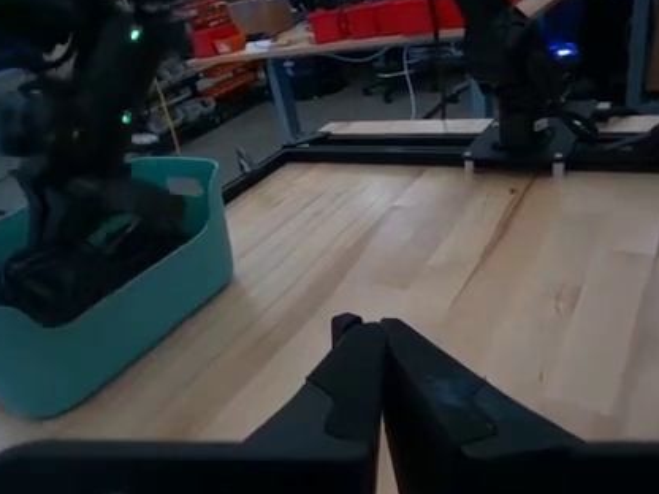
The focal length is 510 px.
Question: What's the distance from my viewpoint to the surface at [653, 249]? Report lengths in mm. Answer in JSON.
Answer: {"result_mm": 440}

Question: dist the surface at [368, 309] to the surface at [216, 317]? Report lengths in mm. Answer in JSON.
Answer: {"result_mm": 151}

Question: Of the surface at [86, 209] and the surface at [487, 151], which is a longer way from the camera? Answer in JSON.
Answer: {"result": "surface at [487, 151]"}

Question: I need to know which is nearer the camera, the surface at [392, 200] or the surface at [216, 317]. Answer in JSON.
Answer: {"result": "surface at [216, 317]"}

